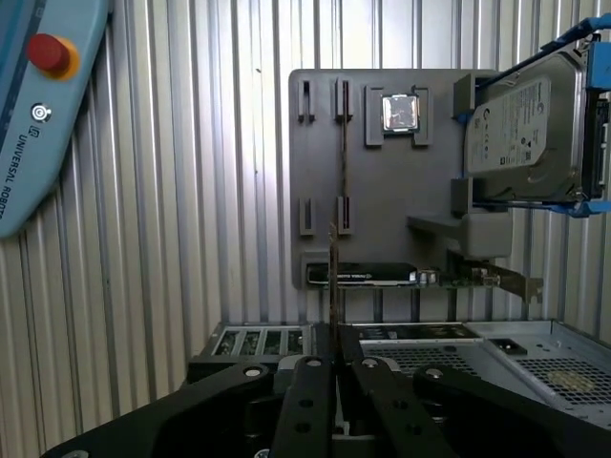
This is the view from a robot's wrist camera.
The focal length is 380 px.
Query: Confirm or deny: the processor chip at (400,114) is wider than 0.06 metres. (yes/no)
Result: no
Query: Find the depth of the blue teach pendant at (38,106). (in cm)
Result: 32.8 centimetres
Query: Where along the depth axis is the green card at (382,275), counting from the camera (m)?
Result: 0.308 metres
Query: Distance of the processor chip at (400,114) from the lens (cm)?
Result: 35.3 centimetres
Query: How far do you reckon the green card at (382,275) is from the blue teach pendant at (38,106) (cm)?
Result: 33.2 centimetres
